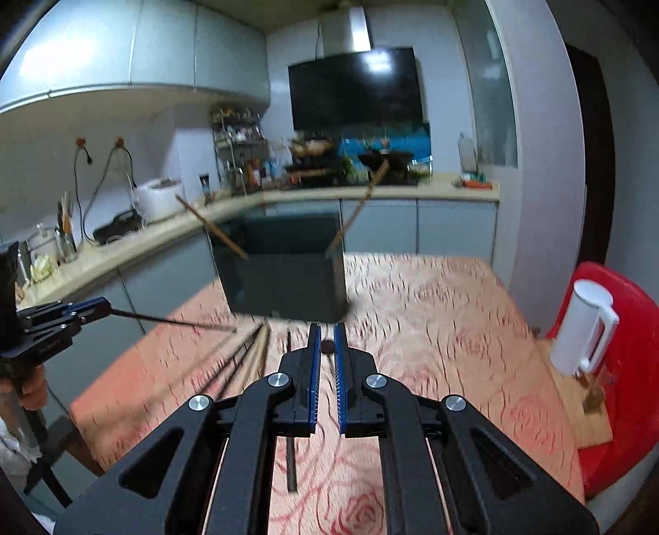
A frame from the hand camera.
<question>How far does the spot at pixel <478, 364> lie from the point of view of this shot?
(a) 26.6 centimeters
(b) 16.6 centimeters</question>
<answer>(a)</answer>
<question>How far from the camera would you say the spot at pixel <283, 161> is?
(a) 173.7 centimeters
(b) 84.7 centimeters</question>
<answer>(a)</answer>
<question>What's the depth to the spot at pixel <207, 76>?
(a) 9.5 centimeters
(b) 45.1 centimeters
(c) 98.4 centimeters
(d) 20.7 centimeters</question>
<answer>(c)</answer>
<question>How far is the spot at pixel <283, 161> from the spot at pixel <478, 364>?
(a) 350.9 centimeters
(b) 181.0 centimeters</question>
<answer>(b)</answer>
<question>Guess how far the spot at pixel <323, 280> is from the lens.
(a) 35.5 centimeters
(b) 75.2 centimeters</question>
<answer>(a)</answer>
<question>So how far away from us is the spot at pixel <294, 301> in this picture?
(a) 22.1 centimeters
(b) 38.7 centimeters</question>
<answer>(b)</answer>
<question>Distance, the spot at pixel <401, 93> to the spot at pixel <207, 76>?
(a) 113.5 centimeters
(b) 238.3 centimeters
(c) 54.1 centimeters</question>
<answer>(a)</answer>
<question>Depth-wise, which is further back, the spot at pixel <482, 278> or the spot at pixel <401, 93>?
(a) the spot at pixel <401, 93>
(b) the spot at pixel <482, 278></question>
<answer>(a)</answer>
